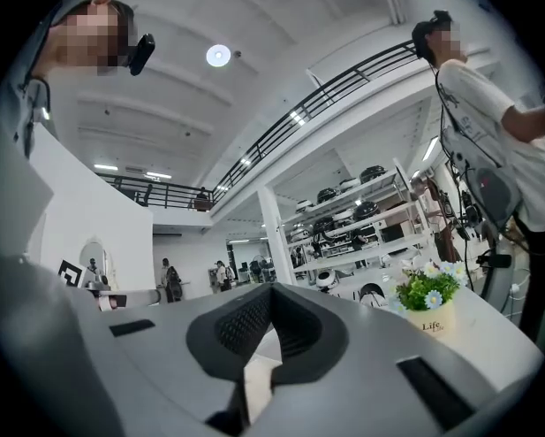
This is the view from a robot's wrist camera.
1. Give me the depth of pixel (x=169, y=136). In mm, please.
About 4266 mm
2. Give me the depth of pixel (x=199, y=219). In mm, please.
About 3864 mm
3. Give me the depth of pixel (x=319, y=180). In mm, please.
About 3232 mm
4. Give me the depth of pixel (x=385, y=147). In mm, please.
About 2054 mm
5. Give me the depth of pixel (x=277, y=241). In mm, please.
About 2221 mm
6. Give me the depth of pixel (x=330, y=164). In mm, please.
About 2698 mm
